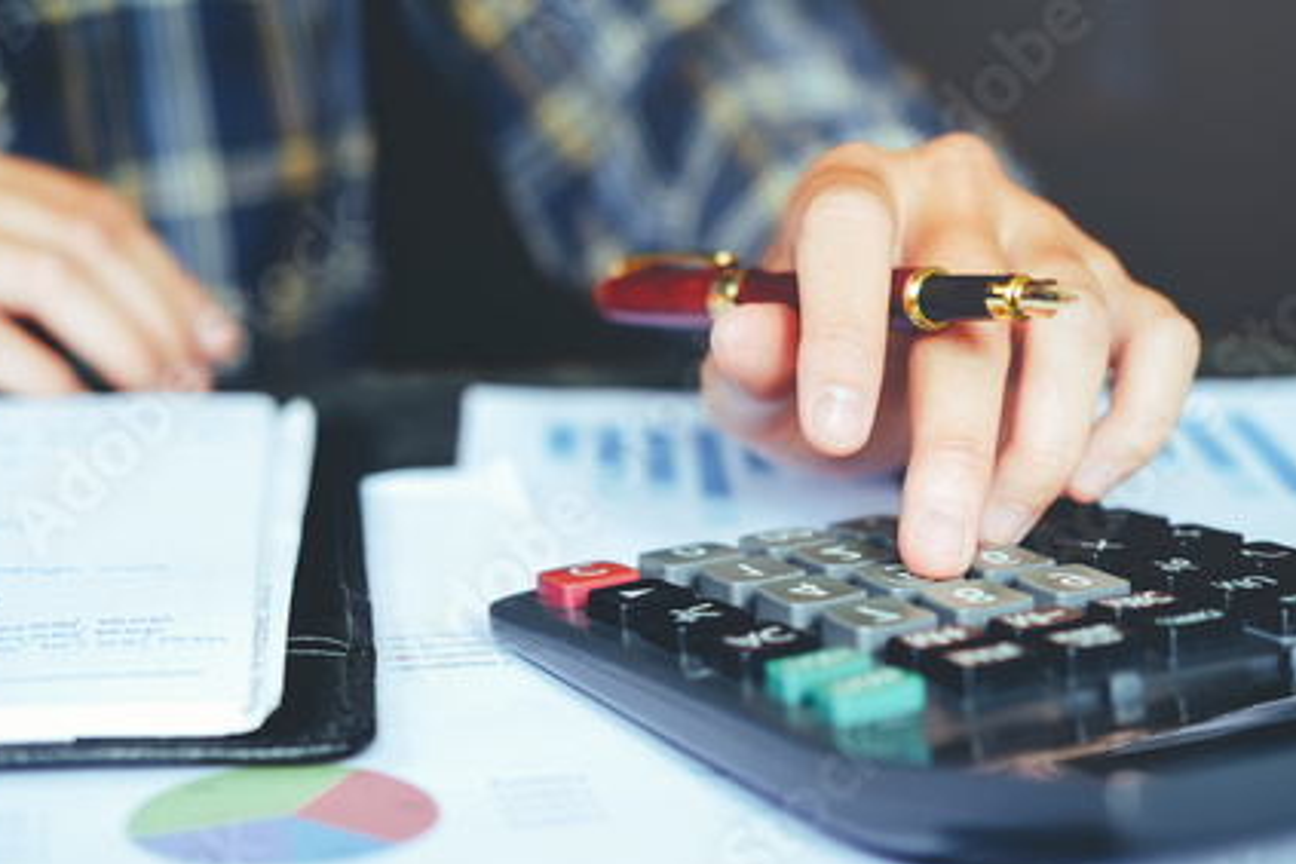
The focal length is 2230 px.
the green calculator key @ (x=871, y=697) tip-to-tip length: 0.018 m.
deeper of the red pen @ (x=736, y=283) and the green calculator key @ (x=871, y=697): The red pen.
